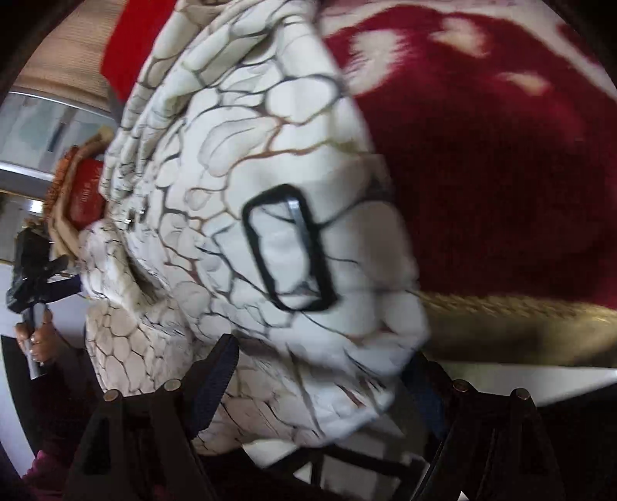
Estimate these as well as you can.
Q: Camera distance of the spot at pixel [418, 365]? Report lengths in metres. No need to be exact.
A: 0.08 m
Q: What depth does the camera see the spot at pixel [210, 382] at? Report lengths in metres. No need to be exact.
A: 0.08 m
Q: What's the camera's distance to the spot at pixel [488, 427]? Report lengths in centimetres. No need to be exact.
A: 4 cm
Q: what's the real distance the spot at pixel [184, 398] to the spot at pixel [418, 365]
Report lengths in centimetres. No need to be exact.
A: 9 cm
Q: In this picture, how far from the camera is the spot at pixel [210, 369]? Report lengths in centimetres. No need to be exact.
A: 8 cm
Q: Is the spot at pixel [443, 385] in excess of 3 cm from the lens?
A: yes
